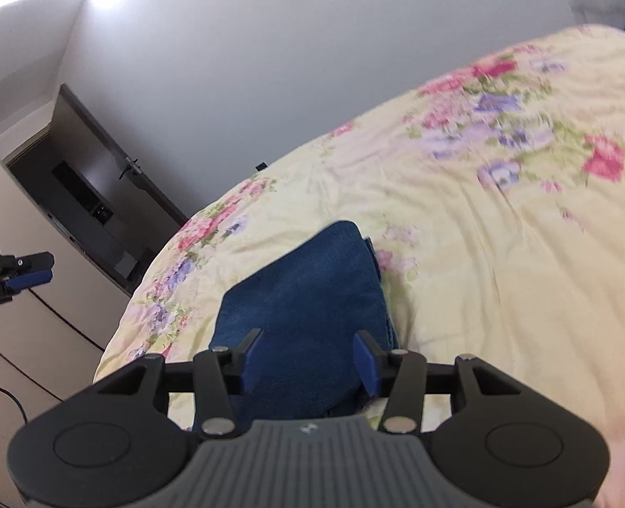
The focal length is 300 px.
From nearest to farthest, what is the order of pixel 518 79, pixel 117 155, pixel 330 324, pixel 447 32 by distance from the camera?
pixel 330 324 < pixel 518 79 < pixel 447 32 < pixel 117 155

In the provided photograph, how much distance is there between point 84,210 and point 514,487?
491.5cm

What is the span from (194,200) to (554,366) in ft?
8.70

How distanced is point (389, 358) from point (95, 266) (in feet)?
6.96

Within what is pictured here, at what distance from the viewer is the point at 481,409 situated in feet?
0.18

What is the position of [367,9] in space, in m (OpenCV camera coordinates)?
(0.298, -1.325, 1.266)

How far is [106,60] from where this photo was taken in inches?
64.68

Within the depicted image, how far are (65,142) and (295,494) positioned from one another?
9.790ft

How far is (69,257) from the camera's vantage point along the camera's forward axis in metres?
1.51

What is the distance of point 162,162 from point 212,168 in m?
0.47

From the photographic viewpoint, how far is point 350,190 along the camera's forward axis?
1.739 feet

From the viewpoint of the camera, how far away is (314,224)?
1.712 ft

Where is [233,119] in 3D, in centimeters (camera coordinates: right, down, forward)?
(-52.8, -91.2, 190.5)

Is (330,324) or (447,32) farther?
(447,32)

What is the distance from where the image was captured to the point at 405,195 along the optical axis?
43.6 cm

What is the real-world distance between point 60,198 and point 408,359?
4.90 metres

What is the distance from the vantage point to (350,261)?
337mm

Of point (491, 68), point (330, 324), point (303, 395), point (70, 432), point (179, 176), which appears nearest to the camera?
point (70, 432)

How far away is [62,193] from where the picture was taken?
3314mm

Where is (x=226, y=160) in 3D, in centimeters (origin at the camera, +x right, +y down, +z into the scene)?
(-62.9, -69.1, 215.2)

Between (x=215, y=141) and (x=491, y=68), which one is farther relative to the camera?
(x=215, y=141)

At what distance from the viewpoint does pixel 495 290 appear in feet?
0.84

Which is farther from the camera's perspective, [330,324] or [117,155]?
[117,155]
